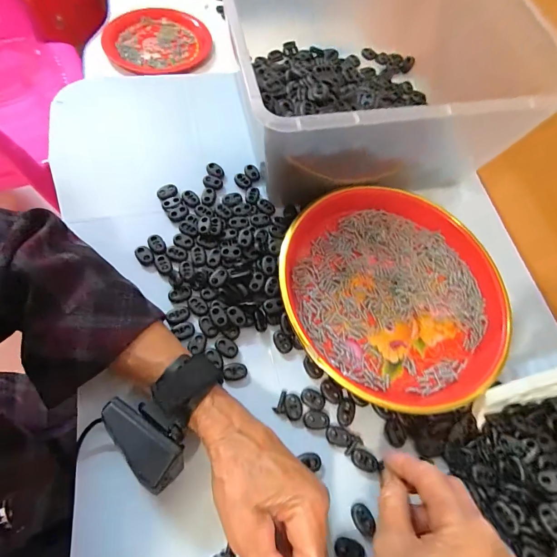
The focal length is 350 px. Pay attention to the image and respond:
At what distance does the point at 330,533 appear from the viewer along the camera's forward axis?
0.855 ft

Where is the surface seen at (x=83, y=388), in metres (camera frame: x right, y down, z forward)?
(-0.161, 0.090, 0.285)

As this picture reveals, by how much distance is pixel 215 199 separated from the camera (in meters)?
0.369

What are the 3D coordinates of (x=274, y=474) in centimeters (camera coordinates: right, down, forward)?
(-0.2, 12.4, 21.8)

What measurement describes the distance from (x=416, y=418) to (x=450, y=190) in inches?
10.81

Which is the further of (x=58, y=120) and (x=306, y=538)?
(x=58, y=120)

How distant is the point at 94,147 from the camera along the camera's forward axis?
1.528 feet

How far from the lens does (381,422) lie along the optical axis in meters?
0.298

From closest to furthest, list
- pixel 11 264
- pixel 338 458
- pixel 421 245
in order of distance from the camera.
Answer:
1. pixel 11 264
2. pixel 338 458
3. pixel 421 245

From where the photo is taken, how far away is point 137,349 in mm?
256

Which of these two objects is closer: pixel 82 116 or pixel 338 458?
pixel 338 458

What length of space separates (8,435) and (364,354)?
282 mm

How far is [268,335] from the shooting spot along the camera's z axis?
32.0 centimetres

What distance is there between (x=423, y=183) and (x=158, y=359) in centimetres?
33.2

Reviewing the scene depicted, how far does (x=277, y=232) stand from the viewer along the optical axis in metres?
0.358

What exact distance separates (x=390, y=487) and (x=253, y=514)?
0.308 feet

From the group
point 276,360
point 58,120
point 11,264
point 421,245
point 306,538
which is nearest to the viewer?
point 306,538

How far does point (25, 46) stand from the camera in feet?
2.982

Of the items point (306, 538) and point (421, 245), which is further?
point (421, 245)

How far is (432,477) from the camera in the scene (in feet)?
0.713

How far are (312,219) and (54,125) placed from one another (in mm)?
348

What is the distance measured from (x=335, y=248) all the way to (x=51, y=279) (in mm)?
244

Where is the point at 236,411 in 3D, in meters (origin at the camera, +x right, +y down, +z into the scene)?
(-0.031, 0.097, 0.253)
